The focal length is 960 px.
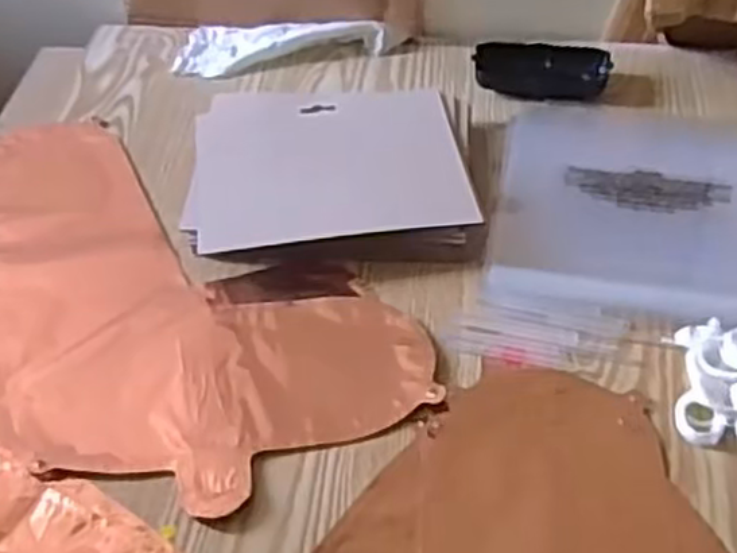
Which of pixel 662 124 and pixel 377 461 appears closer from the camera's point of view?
pixel 377 461

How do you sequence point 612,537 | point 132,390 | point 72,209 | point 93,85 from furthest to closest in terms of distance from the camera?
point 93,85 > point 72,209 > point 132,390 > point 612,537

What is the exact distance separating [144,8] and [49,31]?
416 millimetres

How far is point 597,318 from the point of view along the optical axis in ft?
2.04

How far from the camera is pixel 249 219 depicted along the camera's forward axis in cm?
67.5

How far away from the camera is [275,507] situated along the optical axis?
20.81 inches

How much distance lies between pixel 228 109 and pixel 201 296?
0.620 feet

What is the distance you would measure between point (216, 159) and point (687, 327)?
351 millimetres

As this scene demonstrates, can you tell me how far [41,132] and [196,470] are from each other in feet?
1.30

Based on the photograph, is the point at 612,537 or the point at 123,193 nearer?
the point at 612,537

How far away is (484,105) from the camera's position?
80.4cm

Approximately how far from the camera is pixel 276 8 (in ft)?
2.96

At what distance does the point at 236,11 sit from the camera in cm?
90.7

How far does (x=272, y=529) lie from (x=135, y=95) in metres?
0.46

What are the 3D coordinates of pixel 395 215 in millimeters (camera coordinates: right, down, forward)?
(19, -44, 688)

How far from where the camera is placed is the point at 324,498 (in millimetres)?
532

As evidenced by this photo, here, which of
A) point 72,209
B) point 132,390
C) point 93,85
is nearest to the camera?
point 132,390

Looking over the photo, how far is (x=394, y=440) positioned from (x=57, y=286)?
0.28 meters

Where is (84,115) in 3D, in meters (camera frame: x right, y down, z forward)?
(-0.247, -0.140, 0.822)

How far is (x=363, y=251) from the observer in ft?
2.24

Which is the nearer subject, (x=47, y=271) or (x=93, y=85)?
(x=47, y=271)

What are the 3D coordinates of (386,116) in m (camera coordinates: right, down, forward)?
(0.014, -0.125, 0.752)

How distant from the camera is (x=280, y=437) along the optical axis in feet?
1.84
